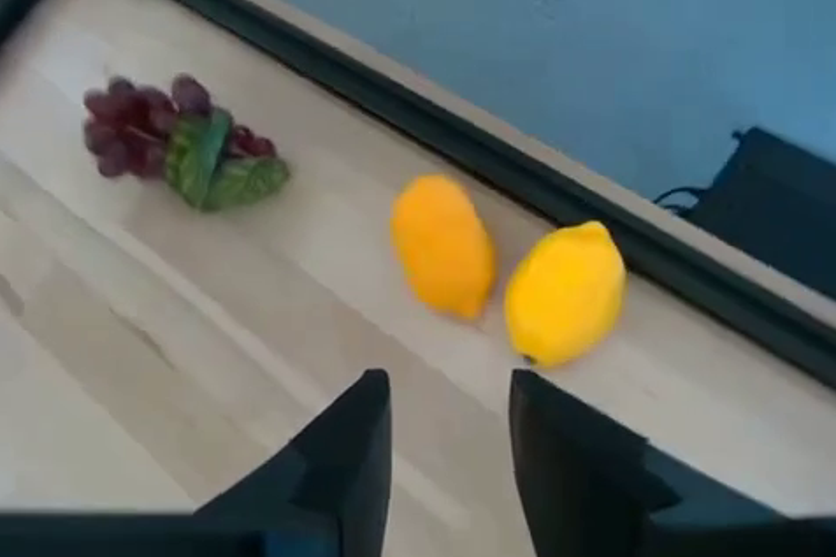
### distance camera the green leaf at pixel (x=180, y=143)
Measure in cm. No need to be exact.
Roughly 31 cm

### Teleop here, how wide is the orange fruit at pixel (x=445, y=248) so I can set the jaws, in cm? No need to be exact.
Roughly 5 cm

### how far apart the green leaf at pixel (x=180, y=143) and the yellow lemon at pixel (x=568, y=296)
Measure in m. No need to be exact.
Roughly 0.22 m

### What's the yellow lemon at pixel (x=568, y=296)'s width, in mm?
Roughly 58 mm

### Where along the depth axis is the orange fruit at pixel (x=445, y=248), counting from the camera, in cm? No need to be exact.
Roughly 28 cm

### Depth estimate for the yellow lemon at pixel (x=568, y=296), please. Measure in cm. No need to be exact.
Roughly 26 cm

